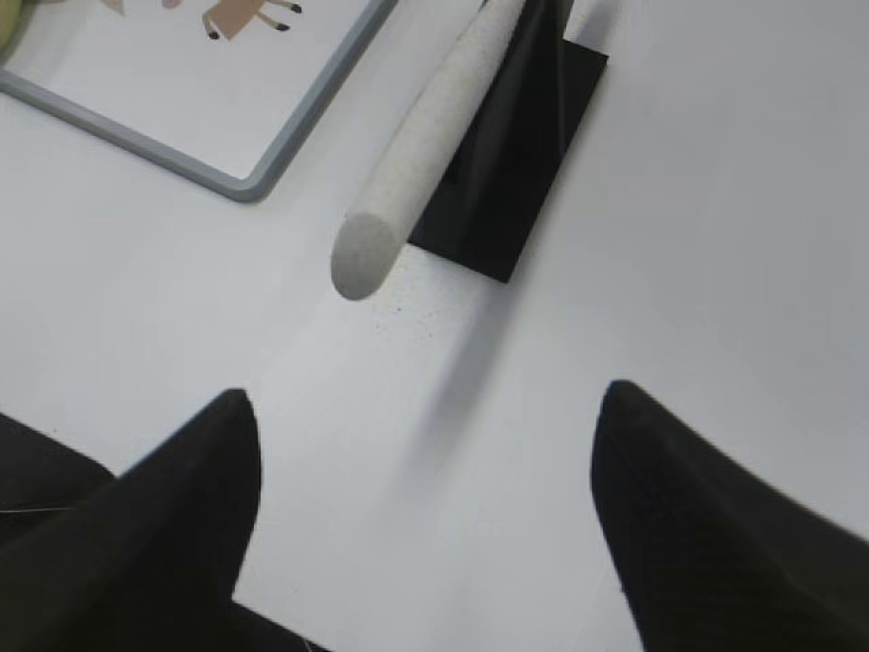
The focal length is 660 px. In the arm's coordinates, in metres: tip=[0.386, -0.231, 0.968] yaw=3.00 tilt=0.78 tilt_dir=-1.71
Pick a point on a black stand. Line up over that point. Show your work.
Black stand: pixel (478, 220)
Spot straight below the gripper: (426, 505)
Gap right in the picture ≈ 0.029 m
Gap up in the picture ≈ 0.143 m
Picture right, in the arm's axes = (cos(yaw), sin(yaw)) = (cos(3.00), sin(3.00)) = (-0.990, 0.141)
Picture up, in the arm's axes = (-sin(yaw), cos(yaw)) = (-0.141, -0.990)
Move = gap right · picture right + gap up · picture up = 0.029 · (-0.990, 0.141) + 0.143 · (-0.141, -0.990) = (-0.049, -0.137) m
Goal = tip + move = (0.386, -0.231) + (-0.049, -0.137) = (0.337, -0.368) m
Distance to move = √((-0.049)² + (-0.137)²) = 0.145 m
Already lined up (within 0.02 m)? 0.145 ≥ 0.02, so no
